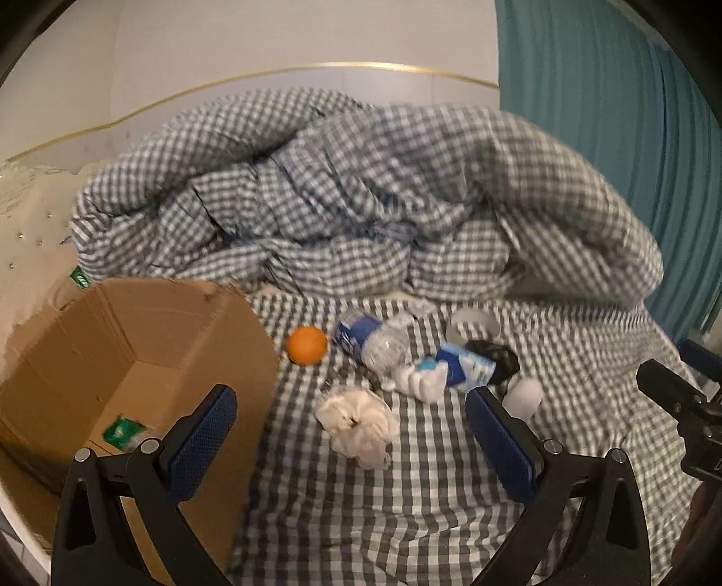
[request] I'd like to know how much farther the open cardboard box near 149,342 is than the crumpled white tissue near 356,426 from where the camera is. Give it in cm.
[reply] 4.7
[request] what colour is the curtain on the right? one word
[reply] teal
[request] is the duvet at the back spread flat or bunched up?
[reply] bunched up
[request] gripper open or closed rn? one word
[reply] open
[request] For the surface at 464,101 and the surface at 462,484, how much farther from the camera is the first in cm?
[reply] 71.4
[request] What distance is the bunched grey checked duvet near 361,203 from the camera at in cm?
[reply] 39.4
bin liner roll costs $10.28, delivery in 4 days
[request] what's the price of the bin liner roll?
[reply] $10.28
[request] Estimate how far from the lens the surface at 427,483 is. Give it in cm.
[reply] 23.0
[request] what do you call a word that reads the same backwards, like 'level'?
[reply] It's called a palindrome.
